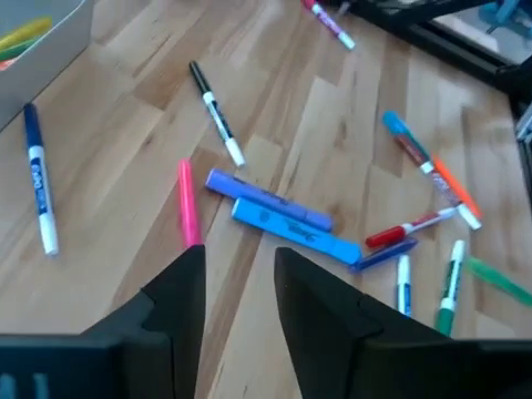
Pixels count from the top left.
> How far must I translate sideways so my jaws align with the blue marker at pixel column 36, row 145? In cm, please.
15.2 cm left, roughly.
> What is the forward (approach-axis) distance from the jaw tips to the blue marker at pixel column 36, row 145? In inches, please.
Something like 7.2 in.
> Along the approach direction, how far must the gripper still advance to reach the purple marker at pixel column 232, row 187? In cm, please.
Around 20.4 cm to go.
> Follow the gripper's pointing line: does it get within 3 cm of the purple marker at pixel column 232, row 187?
no
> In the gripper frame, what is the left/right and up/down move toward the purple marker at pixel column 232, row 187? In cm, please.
Move the gripper 0.5 cm right and 4.0 cm down.
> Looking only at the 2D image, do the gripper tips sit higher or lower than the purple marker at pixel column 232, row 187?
The gripper tips are lower in the 2D image.
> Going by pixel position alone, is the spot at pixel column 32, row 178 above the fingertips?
Yes.
